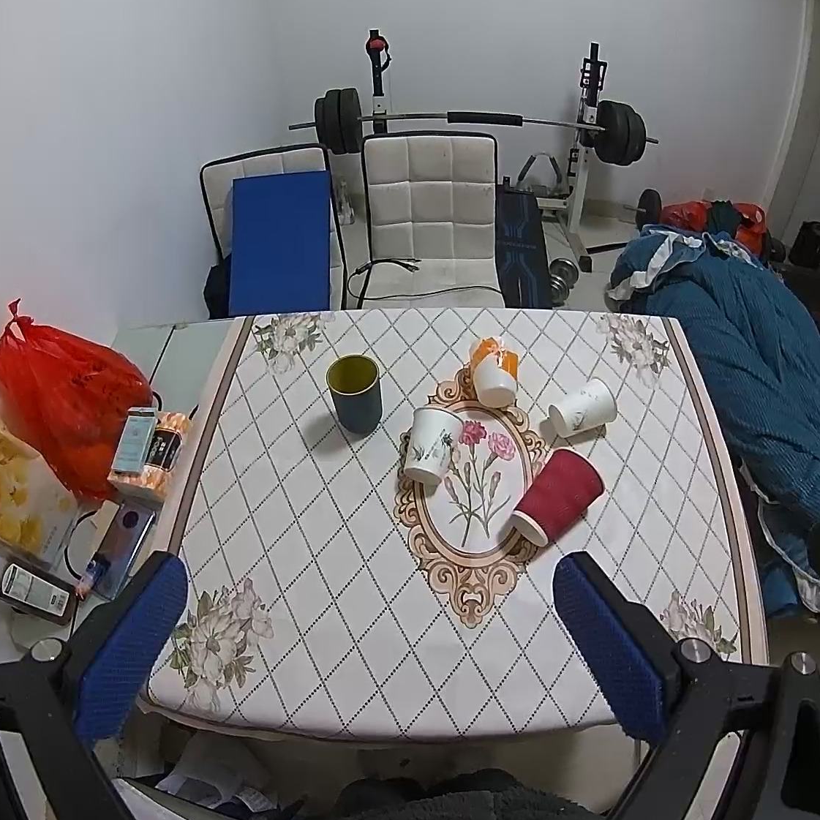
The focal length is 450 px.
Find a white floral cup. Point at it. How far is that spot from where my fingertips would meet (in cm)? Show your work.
Where the fingertips would meet: pixel (366, 540), depth ≈ 13.1 cm
White floral cup: pixel (435, 432), depth ≈ 58.5 cm
Ahead = object depth - fingertip depth = 58.5 - 13.1 = 45.4 cm
Right of the fingertips ≈ 8.9 cm
Down from the fingertips ≈ -2.2 cm
Straight-line distance = sqrt(ahead^2 + right^2 + down^2) = sqrt(45.4^2 + 8.9^2 + (-2.2)^2) = 46.3 cm
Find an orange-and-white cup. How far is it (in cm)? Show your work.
Position in the image: (492, 363)
Opposite edges: (494, 339), (494, 407)
Apparent size = 407 - 339 = 68 px
Physical size ≈ 10.3 cm
Distance = focal length * physical size / apparent size = 450 * 10.3 / 68 = 68.2 cm
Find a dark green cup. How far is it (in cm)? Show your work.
Position in the image: (354, 377)
Opposite edges: (351, 355), (357, 434)
Apparent size = sqrt((357 - 351)^2 + (434 - 355)^2) = 79 px
Physical size ≈ 11.7 cm
Distance = focal length * physical size / apparent size = 450 * 11.7 / 79 = 66.6 cm
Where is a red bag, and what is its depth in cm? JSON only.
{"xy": [69, 390], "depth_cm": 58.2}
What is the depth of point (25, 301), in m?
0.60
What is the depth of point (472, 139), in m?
1.08
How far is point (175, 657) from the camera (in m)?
0.50
